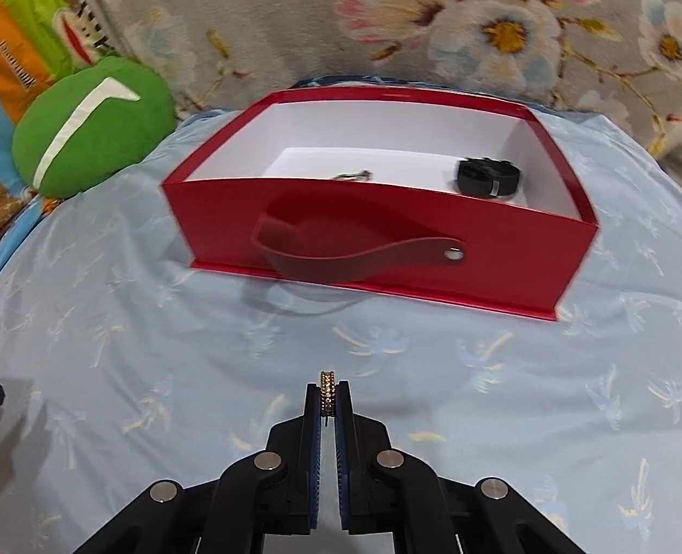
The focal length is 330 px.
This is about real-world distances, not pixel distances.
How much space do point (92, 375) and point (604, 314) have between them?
17.35 inches

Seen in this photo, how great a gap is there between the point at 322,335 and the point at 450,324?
9.3cm

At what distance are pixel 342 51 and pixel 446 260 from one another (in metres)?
0.447

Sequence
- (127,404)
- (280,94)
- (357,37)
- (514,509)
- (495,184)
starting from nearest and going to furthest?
(514,509)
(127,404)
(495,184)
(280,94)
(357,37)

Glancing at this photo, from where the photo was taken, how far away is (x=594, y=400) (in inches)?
6.85

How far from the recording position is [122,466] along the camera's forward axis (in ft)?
0.536

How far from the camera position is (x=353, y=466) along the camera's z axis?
74 millimetres

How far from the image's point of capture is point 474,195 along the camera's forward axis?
323 mm

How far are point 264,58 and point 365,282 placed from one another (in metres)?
0.483

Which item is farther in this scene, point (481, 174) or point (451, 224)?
point (481, 174)

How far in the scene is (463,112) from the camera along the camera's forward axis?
13.86 inches

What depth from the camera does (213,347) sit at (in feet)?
0.756

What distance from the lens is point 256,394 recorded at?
0.202m

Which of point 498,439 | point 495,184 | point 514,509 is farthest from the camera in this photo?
point 495,184

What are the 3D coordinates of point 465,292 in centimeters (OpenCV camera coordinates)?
(9.3, 1.0, 23.9)

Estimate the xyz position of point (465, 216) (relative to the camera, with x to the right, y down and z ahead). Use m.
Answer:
(0.076, -0.038, 0.193)

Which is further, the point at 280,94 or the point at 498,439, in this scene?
the point at 280,94

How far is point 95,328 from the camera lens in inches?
9.89

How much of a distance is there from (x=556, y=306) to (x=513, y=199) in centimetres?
14.8

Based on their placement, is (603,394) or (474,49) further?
(474,49)

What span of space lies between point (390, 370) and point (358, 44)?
0.501 metres

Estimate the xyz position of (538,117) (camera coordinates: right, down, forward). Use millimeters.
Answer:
(309, -259, 416)

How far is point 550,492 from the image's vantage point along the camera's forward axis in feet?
0.455
